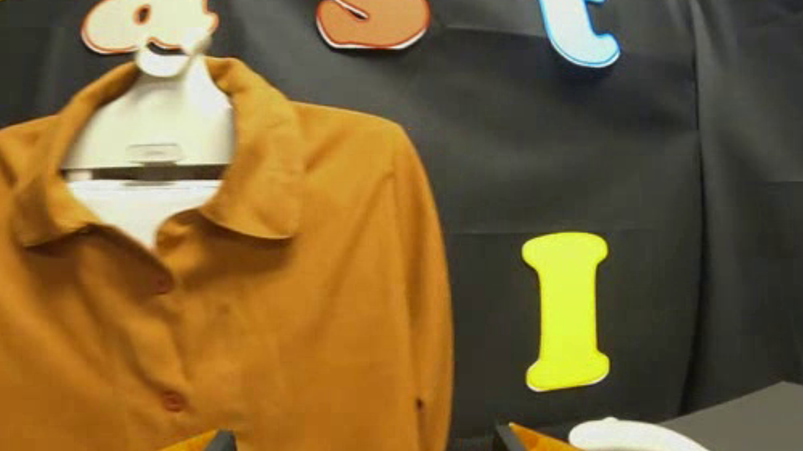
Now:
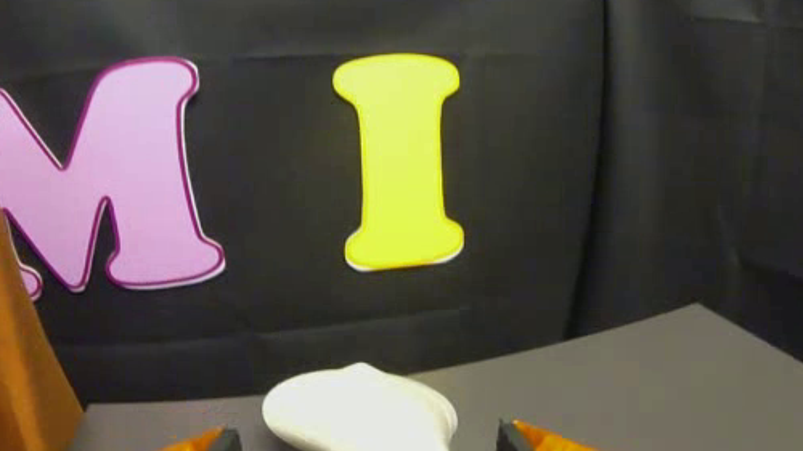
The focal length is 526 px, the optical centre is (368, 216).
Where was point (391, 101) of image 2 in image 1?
[561, 267]
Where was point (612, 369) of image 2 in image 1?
[750, 419]
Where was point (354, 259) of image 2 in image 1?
[532, 383]
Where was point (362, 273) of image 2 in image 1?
[537, 393]
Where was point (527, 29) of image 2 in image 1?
[650, 203]
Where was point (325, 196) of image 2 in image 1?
[513, 338]
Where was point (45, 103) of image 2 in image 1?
hidden
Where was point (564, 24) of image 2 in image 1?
[674, 197]
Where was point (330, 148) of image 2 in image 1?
[519, 302]
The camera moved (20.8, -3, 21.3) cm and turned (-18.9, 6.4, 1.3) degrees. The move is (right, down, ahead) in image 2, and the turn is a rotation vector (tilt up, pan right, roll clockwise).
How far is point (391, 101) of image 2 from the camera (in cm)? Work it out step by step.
Match in image 1: (561, 267)
Lens distortion: too large to triangulate
Depth ~ 68.7 cm
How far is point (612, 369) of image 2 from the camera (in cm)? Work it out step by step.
Match in image 1: (750, 419)
Lens distortion: too large to triangulate
Depth ~ 32.0 cm
